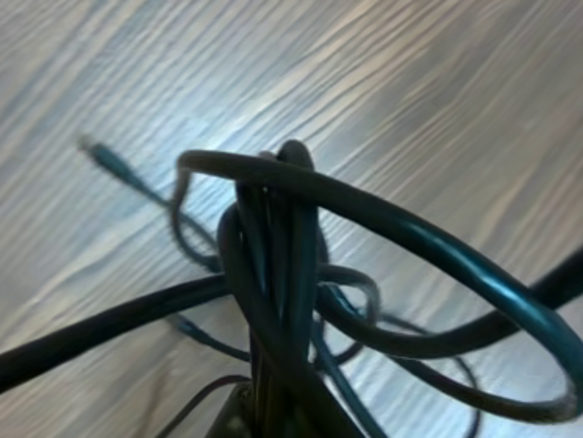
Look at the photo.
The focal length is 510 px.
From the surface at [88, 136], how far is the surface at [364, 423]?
~25.3 centimetres
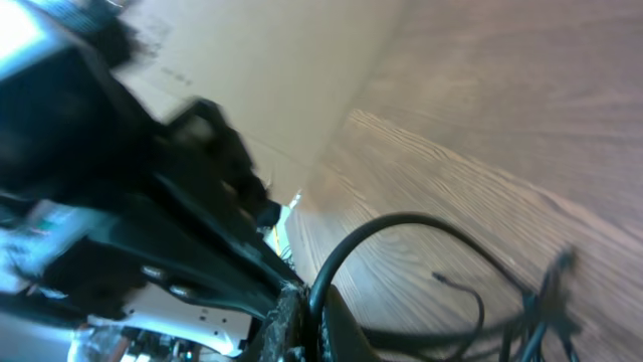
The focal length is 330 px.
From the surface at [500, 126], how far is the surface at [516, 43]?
~15.0 centimetres
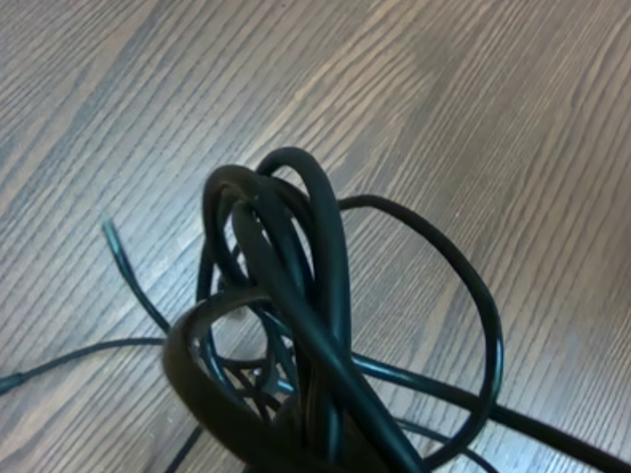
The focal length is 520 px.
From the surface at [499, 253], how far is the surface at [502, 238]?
~1.1 centimetres
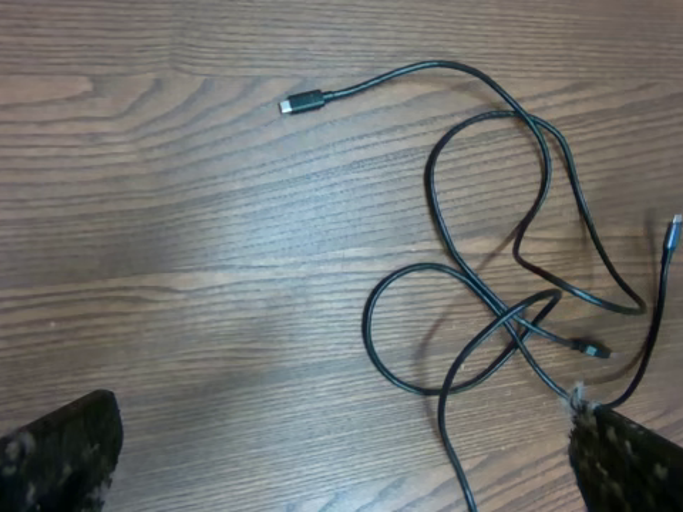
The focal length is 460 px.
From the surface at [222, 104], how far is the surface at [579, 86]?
~28.6 centimetres
